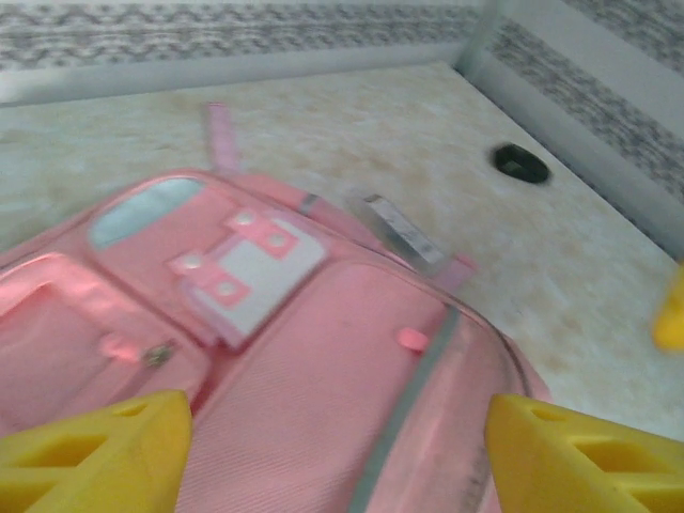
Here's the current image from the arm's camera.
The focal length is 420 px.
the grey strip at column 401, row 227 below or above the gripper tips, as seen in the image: Above.
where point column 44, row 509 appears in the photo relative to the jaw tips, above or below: Below.
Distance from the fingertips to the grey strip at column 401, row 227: 16 in.
